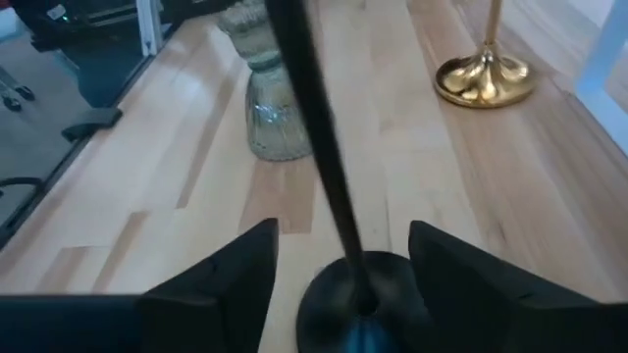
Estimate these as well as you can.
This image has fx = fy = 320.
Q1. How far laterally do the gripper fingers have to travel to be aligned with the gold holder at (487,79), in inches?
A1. Right by 4 in

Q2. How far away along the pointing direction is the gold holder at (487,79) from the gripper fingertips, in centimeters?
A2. 13 cm

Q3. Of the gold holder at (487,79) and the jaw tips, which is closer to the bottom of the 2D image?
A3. The jaw tips

